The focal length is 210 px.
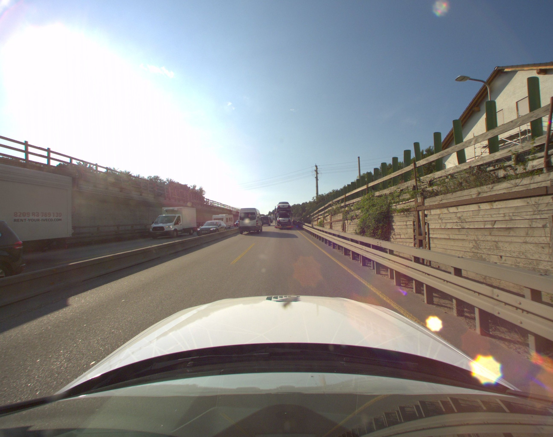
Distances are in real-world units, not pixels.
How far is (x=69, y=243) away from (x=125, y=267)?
15.4 feet

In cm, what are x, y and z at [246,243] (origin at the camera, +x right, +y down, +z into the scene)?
(-215, 165, 1315)

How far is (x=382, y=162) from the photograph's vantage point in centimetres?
822

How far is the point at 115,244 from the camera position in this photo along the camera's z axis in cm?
1389

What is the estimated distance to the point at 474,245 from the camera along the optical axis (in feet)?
13.1

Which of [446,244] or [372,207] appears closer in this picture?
[446,244]

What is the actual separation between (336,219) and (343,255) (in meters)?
5.07

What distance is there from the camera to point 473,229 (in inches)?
158

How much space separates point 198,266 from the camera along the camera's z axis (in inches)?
271

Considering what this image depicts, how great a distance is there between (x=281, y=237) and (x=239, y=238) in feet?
11.2

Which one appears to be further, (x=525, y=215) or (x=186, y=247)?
(x=186, y=247)

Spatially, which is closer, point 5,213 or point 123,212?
point 5,213

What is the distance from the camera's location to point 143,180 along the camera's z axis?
22798 mm

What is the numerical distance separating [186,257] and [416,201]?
8476 millimetres

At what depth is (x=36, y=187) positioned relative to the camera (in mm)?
7542

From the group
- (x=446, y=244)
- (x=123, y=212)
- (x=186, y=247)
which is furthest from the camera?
(x=123, y=212)

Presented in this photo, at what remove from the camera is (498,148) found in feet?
13.7

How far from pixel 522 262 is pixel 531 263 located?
12 centimetres

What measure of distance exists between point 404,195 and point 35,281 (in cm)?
946

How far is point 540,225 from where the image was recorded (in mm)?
2971

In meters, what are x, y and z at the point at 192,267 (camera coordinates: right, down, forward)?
(-2.87, 1.60, 6.75)

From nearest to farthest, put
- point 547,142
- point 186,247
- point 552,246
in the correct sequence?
point 552,246, point 547,142, point 186,247

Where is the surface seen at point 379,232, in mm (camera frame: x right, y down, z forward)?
(3461, 523, 7240)
